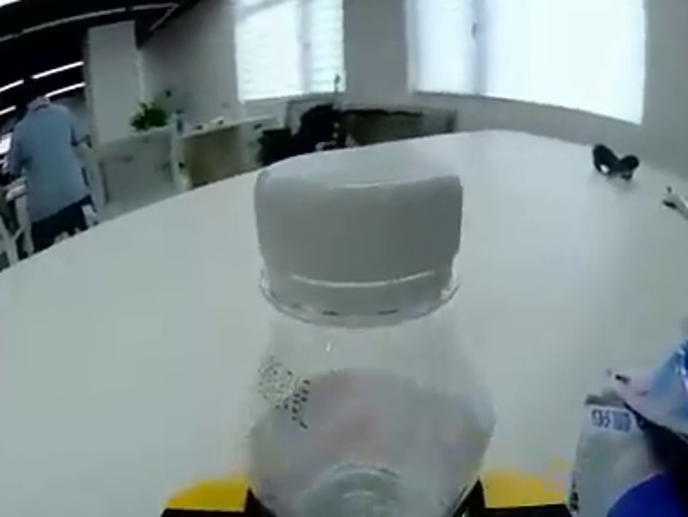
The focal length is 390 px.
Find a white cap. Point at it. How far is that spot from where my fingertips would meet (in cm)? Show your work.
Where the fingertips would meet: at (345, 462), depth: about 12.4 cm
White cap: at (357, 224), depth: about 5.1 cm
Forward = object depth - fingertip depth = 5.1 - 12.4 = -7.3 cm
Right of the fingertips: about 0.3 cm
Down from the fingertips: about -6.2 cm
Total distance = sqrt(forward^2 + right^2 + down^2) = sqrt((-7.3)^2 + 0.3^2 + (-6.2)^2) = 9.6 cm
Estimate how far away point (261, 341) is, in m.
0.320
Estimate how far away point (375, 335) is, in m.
0.062
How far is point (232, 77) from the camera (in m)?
3.816
